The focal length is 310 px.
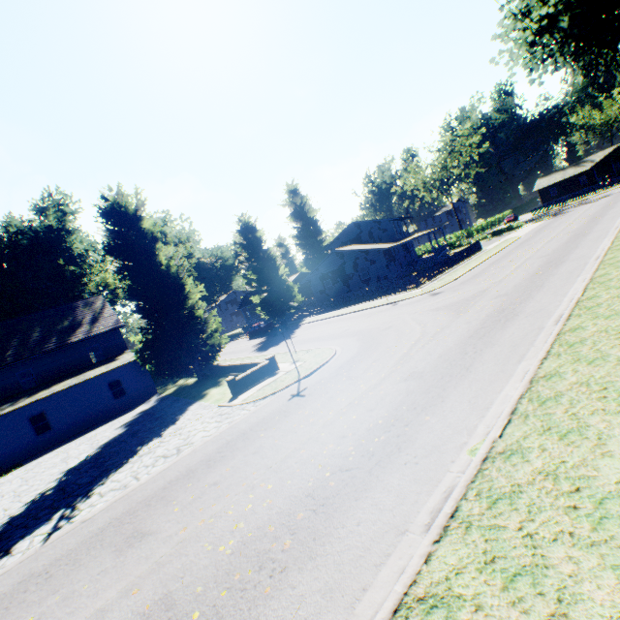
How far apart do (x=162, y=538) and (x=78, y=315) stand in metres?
31.7

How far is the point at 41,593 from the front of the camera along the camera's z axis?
6402mm

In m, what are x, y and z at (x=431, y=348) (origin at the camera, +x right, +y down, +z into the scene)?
(4.48, 1.41, 11.42)

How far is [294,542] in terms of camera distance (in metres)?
5.14

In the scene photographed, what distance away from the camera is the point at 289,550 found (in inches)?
198

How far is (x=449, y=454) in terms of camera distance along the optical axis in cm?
573

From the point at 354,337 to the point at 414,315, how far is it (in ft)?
11.9

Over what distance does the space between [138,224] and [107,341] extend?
1295 centimetres

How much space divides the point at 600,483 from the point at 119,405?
29.0 m

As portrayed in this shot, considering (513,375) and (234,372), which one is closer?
(513,375)

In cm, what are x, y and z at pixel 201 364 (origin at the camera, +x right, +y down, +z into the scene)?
(-866, 439, 2486)

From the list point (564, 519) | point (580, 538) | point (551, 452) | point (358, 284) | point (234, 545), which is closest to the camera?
point (580, 538)

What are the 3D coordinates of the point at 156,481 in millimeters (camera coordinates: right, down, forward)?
(-4678, 5239, 9445)

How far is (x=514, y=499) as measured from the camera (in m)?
4.23

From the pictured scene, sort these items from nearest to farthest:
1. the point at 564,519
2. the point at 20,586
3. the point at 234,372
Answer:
1. the point at 564,519
2. the point at 20,586
3. the point at 234,372

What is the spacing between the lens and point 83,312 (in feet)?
103

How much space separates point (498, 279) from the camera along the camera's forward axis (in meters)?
18.1

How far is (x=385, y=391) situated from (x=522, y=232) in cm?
3927

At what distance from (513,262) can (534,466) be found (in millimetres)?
20892

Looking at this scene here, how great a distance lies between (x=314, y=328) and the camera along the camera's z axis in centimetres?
2773

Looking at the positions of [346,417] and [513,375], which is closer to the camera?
[513,375]

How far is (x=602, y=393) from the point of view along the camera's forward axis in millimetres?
5551

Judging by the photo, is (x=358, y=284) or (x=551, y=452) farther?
(x=358, y=284)
